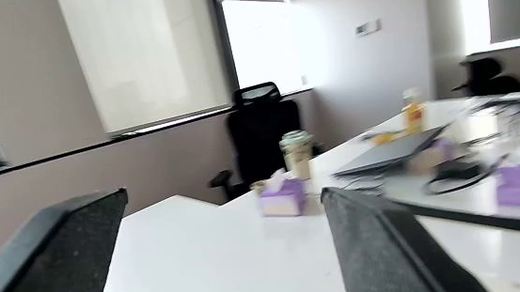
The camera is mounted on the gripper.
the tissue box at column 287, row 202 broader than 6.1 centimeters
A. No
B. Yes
B. Yes

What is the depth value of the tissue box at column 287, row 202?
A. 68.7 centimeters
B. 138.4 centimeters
A. 68.7 centimeters

